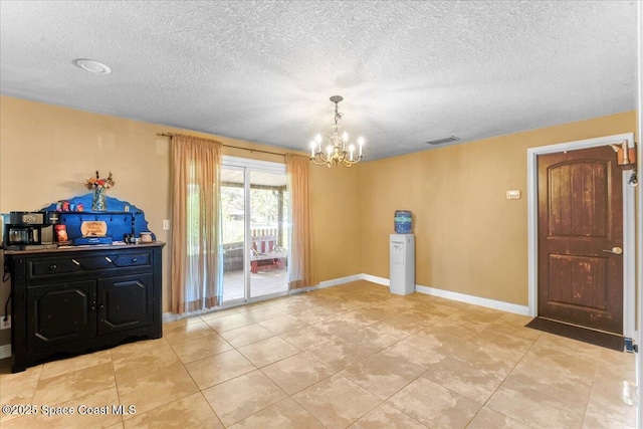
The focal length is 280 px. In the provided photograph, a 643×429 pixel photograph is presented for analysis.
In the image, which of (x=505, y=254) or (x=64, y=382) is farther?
(x=505, y=254)

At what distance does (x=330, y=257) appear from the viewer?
5.61 metres

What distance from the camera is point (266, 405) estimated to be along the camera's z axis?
6.85 feet

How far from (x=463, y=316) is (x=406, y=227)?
183 cm

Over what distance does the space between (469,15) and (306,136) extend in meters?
2.70

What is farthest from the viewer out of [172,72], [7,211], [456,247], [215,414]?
[456,247]

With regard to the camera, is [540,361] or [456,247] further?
[456,247]

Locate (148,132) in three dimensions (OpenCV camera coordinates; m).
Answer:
(-2.27, -1.08, 3.64)

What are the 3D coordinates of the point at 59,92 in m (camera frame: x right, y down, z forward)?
(-2.59, -1.20, 2.75)

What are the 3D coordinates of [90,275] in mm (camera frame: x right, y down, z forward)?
(-2401, 638, 2895)

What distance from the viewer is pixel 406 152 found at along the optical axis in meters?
5.20

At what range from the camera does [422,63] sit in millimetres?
2211

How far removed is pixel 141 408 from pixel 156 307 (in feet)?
4.56

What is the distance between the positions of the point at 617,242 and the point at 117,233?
594cm

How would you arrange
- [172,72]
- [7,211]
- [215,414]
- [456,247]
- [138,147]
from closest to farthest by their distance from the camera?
[215,414]
[172,72]
[7,211]
[138,147]
[456,247]

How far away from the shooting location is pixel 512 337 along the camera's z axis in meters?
3.22

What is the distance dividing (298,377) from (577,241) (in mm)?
3742

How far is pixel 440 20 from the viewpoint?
173 centimetres

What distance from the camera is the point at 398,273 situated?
5047 mm

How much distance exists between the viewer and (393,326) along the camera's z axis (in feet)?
11.7

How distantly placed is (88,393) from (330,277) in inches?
155

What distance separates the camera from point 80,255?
2.84 m

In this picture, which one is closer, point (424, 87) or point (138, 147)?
point (424, 87)
